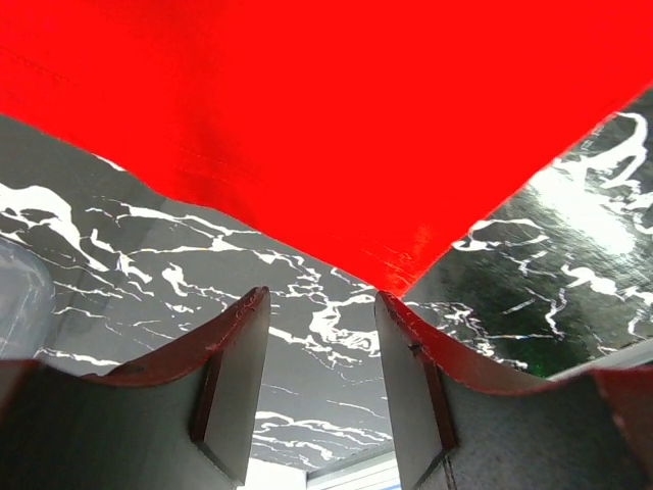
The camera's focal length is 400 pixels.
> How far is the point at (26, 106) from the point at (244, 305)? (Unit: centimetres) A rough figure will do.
9 cm
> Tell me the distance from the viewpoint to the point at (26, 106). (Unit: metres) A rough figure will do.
0.12 m
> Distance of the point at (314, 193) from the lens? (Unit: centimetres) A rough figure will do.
15 cm
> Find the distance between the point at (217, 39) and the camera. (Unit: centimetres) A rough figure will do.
11 cm
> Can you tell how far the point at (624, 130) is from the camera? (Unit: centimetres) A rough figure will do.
13 cm
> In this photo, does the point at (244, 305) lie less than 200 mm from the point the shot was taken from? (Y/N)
Y
